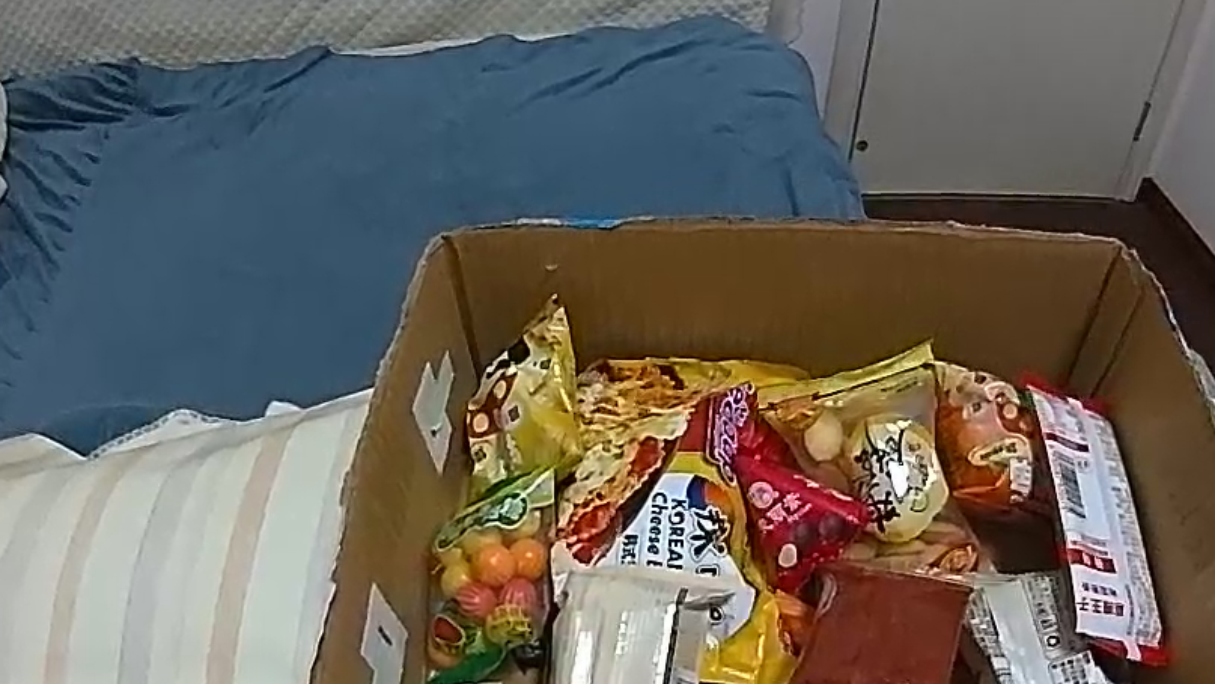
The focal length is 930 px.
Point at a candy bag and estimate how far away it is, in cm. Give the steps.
Position in the image: (491, 597)
Endpoints: (486, 677), (493, 487)
Span in pixels = sqrt((493 - 486)^2 + (677 - 487)^2) = 190 px
Actual span: about 7.7 cm
Depth = focal length * actual span / span in pixels = 930 * 7.7 / 190 = 37.7 cm
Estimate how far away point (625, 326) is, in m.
0.44
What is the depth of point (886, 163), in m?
1.91
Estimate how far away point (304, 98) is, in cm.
132.6
